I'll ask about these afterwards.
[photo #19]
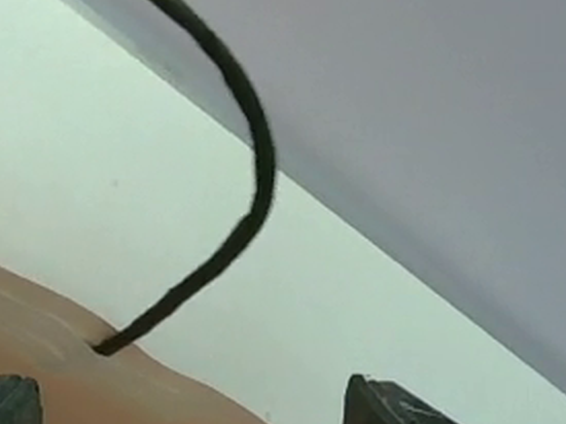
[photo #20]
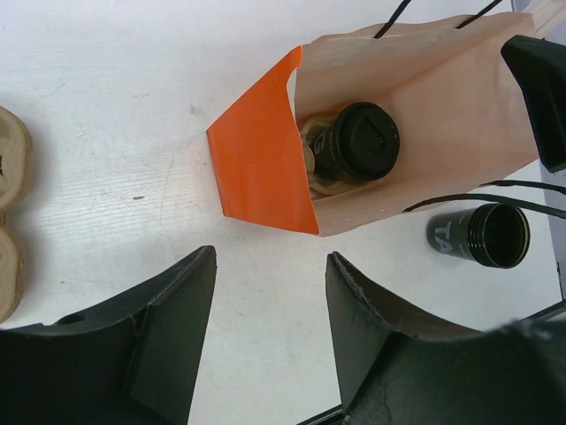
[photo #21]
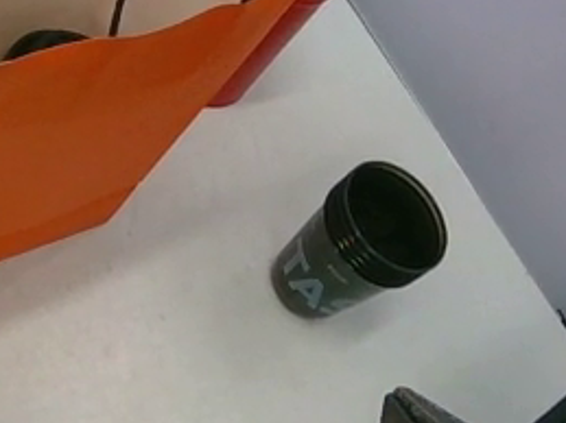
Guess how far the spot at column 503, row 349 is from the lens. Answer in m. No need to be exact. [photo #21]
That's 0.80 m.
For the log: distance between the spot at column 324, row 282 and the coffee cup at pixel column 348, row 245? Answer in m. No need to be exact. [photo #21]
I'd say 0.04 m.
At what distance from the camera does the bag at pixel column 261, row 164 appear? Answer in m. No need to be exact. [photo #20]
Roughly 0.27 m from the viewpoint.
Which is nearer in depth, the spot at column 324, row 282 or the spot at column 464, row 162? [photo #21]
The spot at column 324, row 282 is in front.
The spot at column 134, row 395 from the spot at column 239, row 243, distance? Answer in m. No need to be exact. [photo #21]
About 0.17 m apart.
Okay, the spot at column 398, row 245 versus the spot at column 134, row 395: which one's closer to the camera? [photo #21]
The spot at column 134, row 395 is closer to the camera.
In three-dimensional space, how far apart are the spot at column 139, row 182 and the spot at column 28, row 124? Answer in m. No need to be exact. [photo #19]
They're about 0.08 m apart.
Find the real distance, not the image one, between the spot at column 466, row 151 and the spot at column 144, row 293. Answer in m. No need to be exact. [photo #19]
I get 0.23 m.
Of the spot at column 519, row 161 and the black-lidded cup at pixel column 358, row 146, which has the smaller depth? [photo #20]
I'd say the spot at column 519, row 161.
